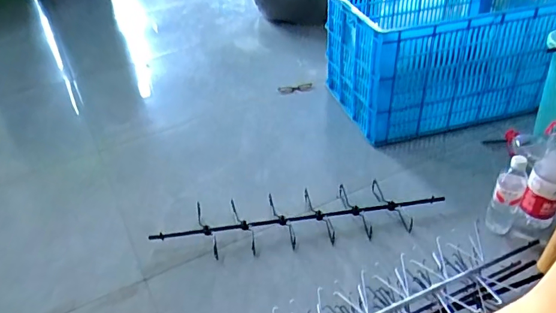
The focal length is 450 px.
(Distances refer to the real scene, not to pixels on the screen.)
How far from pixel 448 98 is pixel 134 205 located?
0.96 meters

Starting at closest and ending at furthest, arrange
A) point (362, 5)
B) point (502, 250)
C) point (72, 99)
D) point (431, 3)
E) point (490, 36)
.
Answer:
point (502, 250) < point (490, 36) < point (362, 5) < point (431, 3) < point (72, 99)

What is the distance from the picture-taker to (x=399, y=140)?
138.4cm

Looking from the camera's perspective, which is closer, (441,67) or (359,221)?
(359,221)

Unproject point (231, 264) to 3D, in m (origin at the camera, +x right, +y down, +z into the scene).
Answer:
(-0.105, 0.243, 1.026)

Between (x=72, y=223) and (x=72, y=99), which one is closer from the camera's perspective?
(x=72, y=223)

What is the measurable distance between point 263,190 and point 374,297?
401 millimetres

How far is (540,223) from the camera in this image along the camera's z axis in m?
1.10

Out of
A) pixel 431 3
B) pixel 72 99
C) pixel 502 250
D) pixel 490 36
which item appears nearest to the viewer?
pixel 502 250

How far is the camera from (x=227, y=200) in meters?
1.15

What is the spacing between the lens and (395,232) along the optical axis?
3.619ft

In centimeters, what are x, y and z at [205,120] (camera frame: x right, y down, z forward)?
(-22.3, -11.2, 140.3)

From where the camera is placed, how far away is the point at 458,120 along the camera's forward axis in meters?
1.44

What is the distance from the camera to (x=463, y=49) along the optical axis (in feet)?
4.29

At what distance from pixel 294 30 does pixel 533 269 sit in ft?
5.29

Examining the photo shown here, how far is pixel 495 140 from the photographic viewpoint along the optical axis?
141.1cm

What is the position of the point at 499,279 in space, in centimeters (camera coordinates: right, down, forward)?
(45.3, 25.0, 92.7)

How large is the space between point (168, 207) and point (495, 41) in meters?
1.04

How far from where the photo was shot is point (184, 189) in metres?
1.15

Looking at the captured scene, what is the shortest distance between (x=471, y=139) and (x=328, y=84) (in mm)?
498

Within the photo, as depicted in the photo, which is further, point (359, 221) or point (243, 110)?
point (243, 110)

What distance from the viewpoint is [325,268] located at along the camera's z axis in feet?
3.35

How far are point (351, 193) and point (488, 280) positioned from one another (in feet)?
1.29
